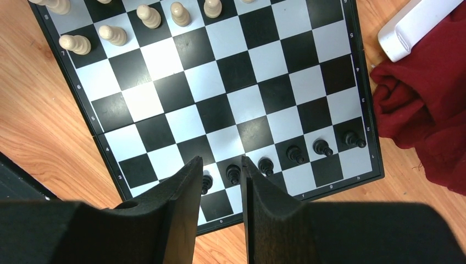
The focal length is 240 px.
how far forward along the gripper's axis is the red garment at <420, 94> relative to the finger tips
A. 46 mm B. 29 mm C. 72 mm D. 113 mm
C
Tell me the sideways distance I'd have to cover to line up with the black pawn at <321, 148>.
A. right by 97 mm B. left by 97 mm
A
How far should I advance the hand so its fingertips are level with the board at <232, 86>?
A. 69 mm B. 98 mm
B
Quick one: lateral offset from the jaws to the board?
Right by 7 mm
In gripper-forward terms, how far away is the black pawn at <321, 148> from the tips?
A. 93 mm B. 59 mm
B
For alignment with the red garment, would you move the gripper left or right?
A. left B. right
B
